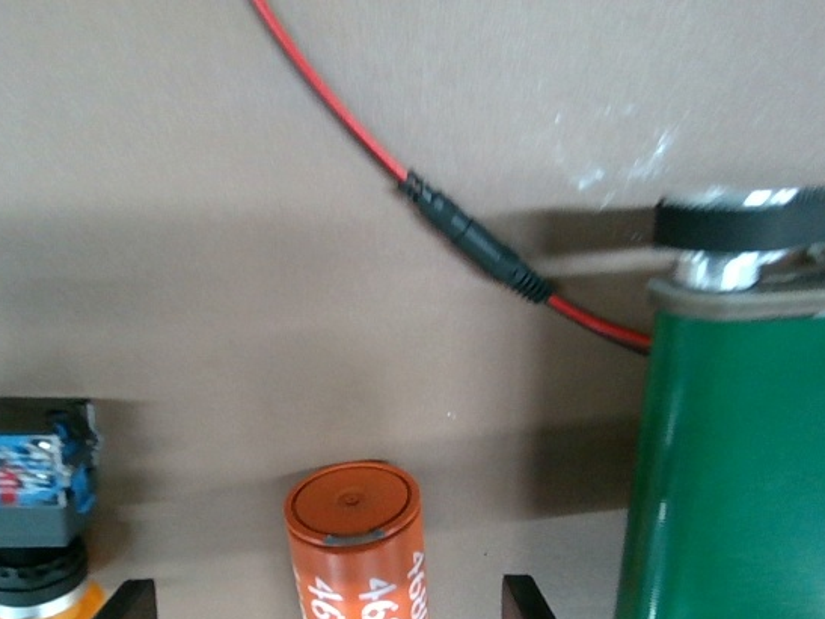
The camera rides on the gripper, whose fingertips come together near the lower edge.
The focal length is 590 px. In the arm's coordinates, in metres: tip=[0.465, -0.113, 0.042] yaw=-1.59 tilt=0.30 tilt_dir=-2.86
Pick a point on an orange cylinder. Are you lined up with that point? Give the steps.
Orange cylinder: pixel (353, 514)
Where the gripper would land: (331, 559)
Gap right in the image ≈ 0.008 m
Gap up in the image ≈ 0.006 m
Image right, in the arm's axes = (cos(yaw), sin(yaw)) = (cos(-1.59), sin(-1.59)) = (-0.019, -1.000)
Image up, in the arm's axes = (-sin(yaw), cos(yaw)) = (1.000, -0.019)
Move = gap right × image right + gap up × image up = 0.008 × (-0.019, -1.000) + 0.006 × (1.000, -0.019) = (0.006, -0.008) m
Goal = tip + move = (0.465, -0.113) + (0.006, -0.008) = (0.471, -0.121) m
Distance to move = √(0.006² + (-0.008)²) = 0.010 m
Lined up (within 0.02 m)? 0.010 < 0.02, so yes
